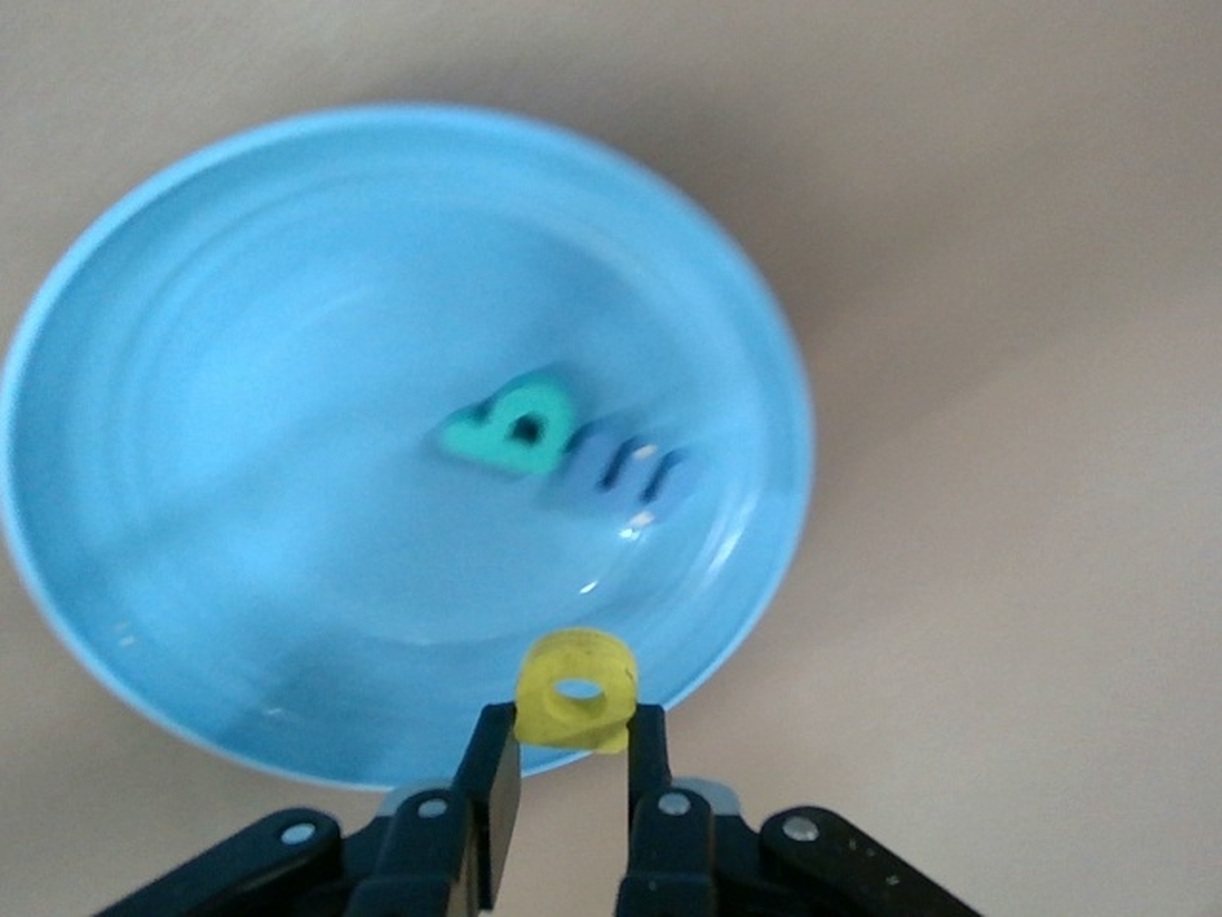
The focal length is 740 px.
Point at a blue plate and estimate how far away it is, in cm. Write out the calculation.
Position in the image: (231, 287)
Endpoints: (15, 559), (782, 317)
Apparent span = √((782 - 15)² + (559 - 317)²) = 804 px
Actual span ≈ 19.0 cm
Distance = focal length · actual span / apparent span = 740 · 19.0 / 804 = 17.5 cm
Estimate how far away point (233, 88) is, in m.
0.161
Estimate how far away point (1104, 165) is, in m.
0.213
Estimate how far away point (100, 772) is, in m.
0.235
